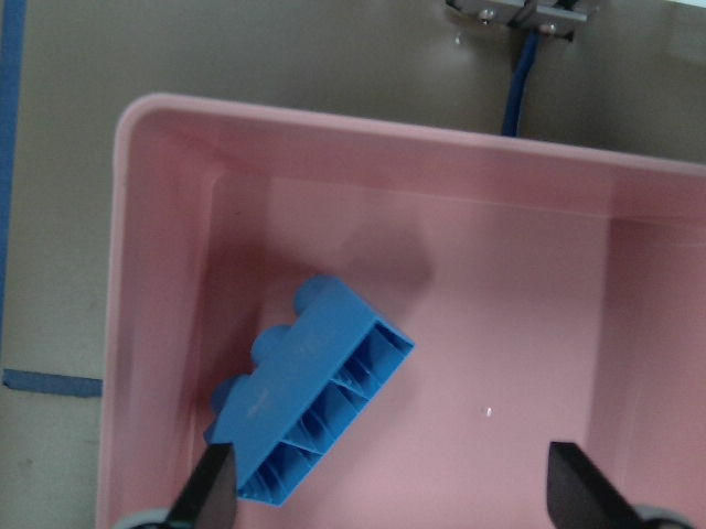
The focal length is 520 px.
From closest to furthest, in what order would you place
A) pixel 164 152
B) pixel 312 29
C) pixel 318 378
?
1. pixel 164 152
2. pixel 318 378
3. pixel 312 29

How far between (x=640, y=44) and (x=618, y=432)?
21.7cm

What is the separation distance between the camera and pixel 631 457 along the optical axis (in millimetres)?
305

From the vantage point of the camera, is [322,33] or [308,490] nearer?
[322,33]

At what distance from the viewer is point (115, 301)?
0.16 metres

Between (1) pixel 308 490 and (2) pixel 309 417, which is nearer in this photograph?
(2) pixel 309 417

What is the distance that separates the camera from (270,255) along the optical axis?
0.26 m

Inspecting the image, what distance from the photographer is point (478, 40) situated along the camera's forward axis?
0.857ft

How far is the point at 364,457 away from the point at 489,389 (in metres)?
0.08

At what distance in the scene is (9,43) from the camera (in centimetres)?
24.1

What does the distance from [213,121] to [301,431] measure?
0.450 feet

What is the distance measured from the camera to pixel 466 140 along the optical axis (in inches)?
6.41

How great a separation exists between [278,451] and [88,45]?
8.27 inches

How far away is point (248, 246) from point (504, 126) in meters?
0.14

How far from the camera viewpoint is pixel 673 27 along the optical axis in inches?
10.68

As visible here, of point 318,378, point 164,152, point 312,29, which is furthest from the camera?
point 312,29

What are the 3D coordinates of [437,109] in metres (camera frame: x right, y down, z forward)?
(0.039, -0.079, 0.265)

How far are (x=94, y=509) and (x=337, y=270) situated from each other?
18.5cm

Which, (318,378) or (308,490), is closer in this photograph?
(318,378)

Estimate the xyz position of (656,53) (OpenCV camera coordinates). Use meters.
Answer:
(0.156, -0.112, 0.272)

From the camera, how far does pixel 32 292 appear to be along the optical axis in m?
0.26

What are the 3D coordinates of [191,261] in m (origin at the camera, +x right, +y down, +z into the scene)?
(-0.080, -0.001, 0.241)

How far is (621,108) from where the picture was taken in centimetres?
27.4
